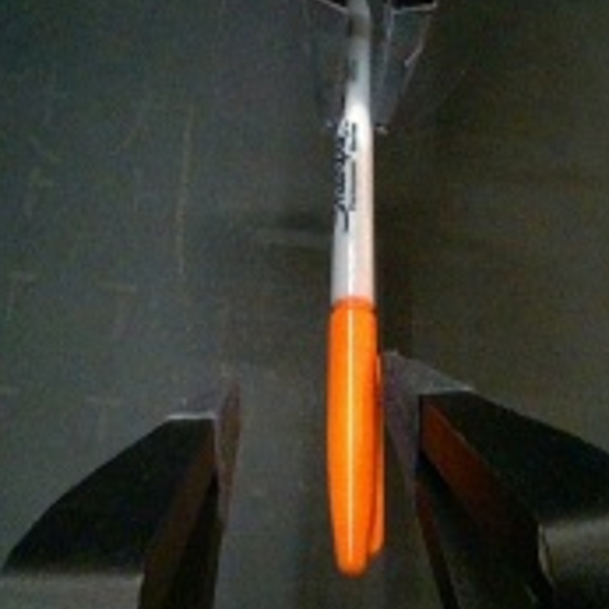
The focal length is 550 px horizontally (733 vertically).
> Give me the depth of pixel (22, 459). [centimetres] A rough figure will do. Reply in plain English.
About 22 cm.
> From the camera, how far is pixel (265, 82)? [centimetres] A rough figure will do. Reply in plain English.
I'd say 27 cm.
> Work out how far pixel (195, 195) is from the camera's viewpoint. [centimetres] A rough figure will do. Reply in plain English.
25 cm.
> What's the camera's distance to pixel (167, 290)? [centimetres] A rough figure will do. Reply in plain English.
Approximately 24 cm.
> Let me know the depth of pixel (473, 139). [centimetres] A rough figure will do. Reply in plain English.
It's about 27 cm away.
